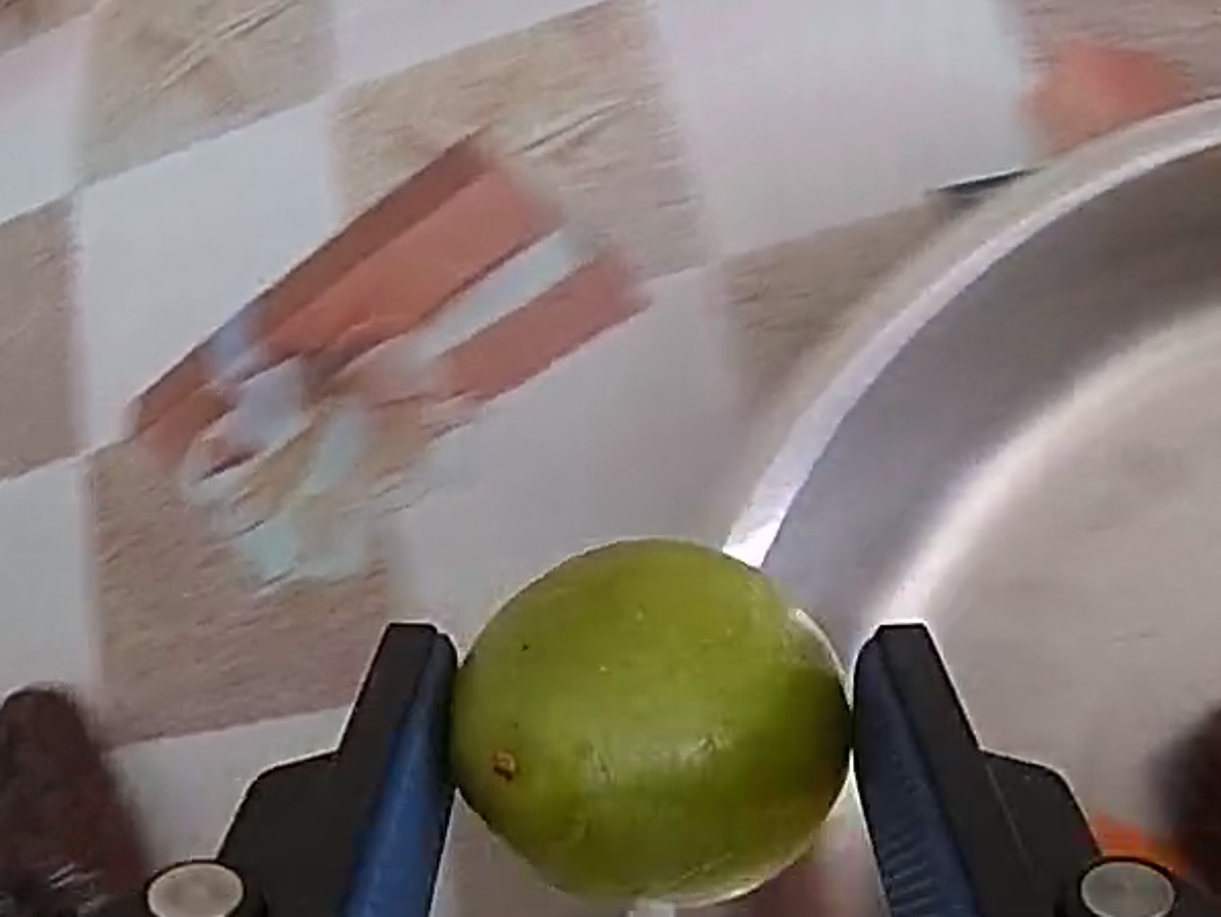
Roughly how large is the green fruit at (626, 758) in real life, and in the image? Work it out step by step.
Real span ≈ 3.6 cm
Edges: (522, 863), (789, 596)
Apparent span = √((789 − 522)² + (863 − 596)²) = 378 px
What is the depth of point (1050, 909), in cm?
7.6
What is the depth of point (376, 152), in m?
0.247
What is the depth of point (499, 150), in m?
0.239
